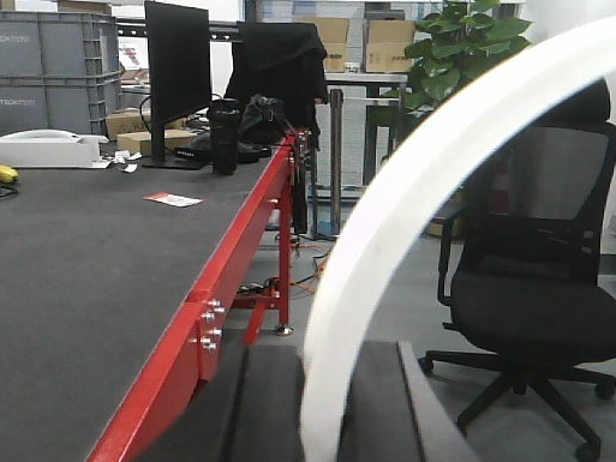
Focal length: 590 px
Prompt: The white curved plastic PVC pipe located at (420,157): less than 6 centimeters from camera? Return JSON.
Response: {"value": false}

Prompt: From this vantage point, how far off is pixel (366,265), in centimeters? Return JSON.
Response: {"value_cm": 8.6}

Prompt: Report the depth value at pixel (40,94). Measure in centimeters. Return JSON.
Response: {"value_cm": 211.4}

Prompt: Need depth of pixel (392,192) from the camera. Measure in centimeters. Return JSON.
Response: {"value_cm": 8.8}

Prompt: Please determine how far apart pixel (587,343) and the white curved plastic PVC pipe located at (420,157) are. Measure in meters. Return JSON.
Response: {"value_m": 1.678}

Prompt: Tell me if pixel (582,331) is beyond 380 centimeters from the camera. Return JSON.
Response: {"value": false}

